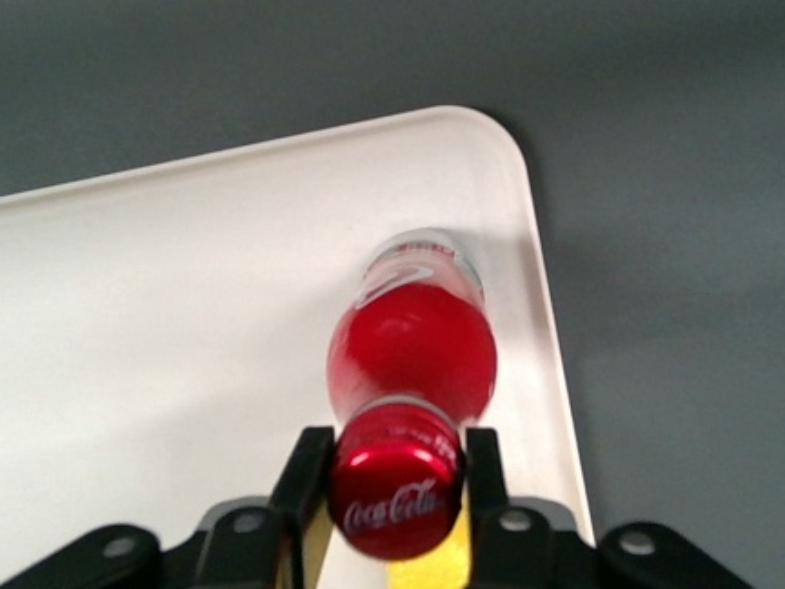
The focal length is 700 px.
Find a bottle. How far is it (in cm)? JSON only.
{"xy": [411, 351], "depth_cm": 17.5}
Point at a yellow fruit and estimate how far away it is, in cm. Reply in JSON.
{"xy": [427, 584], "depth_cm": 28.7}
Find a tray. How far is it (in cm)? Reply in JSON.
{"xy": [75, 357], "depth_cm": 32.6}
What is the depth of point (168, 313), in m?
0.322
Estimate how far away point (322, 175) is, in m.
0.313
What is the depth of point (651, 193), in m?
0.307
